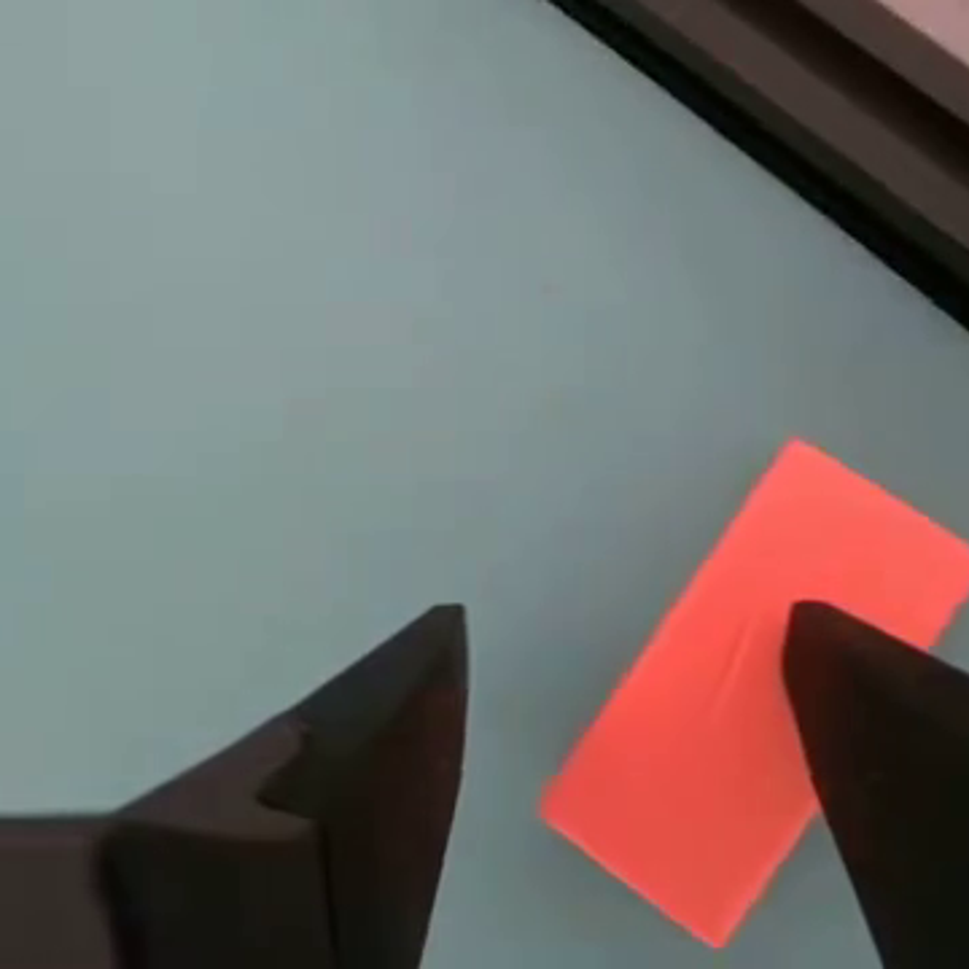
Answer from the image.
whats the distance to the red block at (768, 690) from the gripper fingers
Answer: 18 millimetres
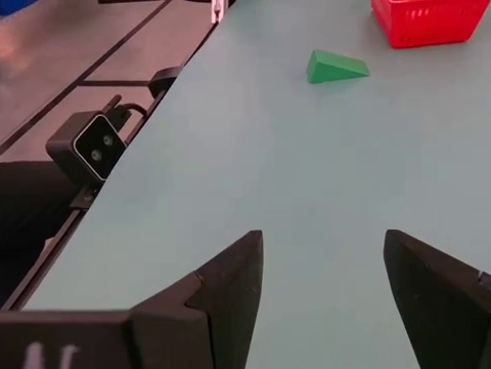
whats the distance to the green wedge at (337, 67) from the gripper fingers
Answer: 269 millimetres
